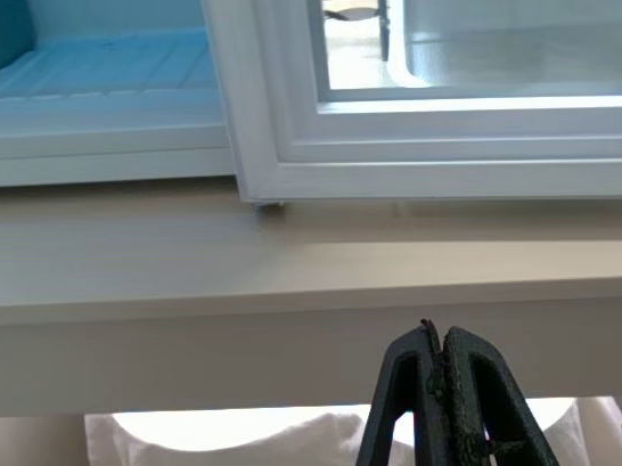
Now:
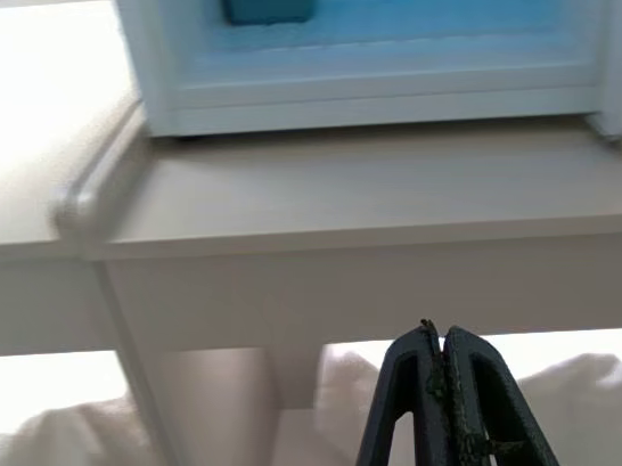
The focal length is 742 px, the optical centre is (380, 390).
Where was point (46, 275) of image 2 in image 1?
out of view
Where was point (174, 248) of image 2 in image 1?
out of view
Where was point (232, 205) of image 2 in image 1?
out of view
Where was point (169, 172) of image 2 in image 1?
out of view
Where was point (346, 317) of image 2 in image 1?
out of view
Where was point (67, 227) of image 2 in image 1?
out of view
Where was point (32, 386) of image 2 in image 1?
out of view
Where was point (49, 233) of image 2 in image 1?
out of view
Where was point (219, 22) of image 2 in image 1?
out of view
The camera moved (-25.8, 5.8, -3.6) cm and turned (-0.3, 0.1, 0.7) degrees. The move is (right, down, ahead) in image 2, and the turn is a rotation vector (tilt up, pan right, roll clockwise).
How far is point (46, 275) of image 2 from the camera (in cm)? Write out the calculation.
In image 1: out of view, so can't triangulate
Depth by eye ≈ 53.0 cm
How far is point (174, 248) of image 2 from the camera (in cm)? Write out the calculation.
In image 1: out of view, so can't triangulate
Depth by eye ≈ 50.7 cm
